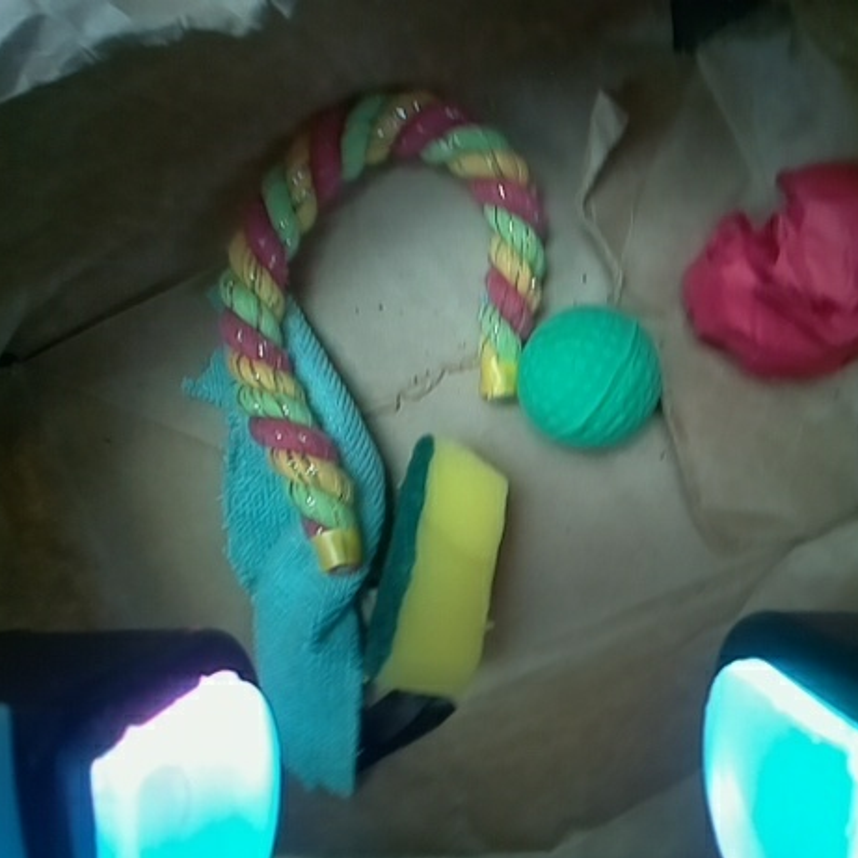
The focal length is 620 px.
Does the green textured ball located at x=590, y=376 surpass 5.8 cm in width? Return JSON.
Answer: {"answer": false}
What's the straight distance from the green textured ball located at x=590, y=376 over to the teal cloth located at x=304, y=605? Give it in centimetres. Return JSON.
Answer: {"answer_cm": 9.5}
